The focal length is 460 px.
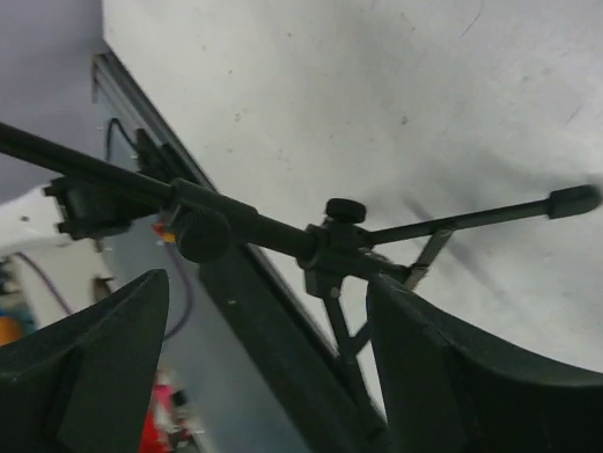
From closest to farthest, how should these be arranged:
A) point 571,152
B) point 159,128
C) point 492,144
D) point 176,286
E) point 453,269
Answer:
point 571,152 → point 492,144 → point 453,269 → point 159,128 → point 176,286

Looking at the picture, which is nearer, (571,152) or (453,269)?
(571,152)

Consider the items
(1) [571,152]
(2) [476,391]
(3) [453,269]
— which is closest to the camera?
(2) [476,391]

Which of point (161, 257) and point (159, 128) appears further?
point (161, 257)

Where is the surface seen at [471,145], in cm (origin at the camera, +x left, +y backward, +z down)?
(-9.3, -25.5, -4.5)

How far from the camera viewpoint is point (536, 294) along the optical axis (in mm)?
252

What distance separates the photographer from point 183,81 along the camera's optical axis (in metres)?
0.508

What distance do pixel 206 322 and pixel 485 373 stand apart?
64.8 centimetres

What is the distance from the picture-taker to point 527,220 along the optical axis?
9.58 inches

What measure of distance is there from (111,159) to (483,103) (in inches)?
27.97

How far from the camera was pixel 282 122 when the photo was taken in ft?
1.261

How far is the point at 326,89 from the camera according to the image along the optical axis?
1.086 ft

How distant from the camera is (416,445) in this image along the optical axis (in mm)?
99

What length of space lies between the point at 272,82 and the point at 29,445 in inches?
13.82

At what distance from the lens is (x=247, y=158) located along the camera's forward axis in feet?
1.465

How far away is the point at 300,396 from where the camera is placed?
504 mm

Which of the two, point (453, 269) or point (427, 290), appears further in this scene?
point (427, 290)

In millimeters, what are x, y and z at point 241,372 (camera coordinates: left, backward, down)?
(84, -630, 202)

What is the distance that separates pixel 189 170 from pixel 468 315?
385 millimetres

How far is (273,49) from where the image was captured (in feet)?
1.199

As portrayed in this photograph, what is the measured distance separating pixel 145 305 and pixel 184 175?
0.476 metres

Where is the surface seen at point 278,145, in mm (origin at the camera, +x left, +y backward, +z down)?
(21, -399, -71)

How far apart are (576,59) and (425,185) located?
0.107 m
